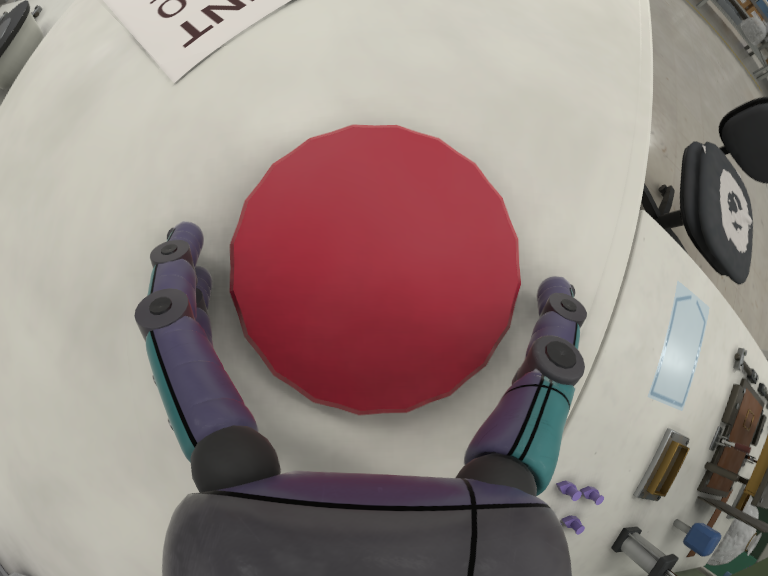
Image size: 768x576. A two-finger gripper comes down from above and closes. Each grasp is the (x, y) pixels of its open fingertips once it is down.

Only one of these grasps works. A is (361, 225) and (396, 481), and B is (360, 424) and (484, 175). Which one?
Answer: B

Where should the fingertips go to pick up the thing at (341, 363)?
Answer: [[229, 233], [470, 384]]

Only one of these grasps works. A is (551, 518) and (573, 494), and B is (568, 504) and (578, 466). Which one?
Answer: B

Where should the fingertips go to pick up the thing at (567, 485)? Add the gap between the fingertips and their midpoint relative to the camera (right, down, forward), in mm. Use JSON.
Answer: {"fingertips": [[564, 499], [569, 475]], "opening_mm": 39, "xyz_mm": [236, 258, 327]}

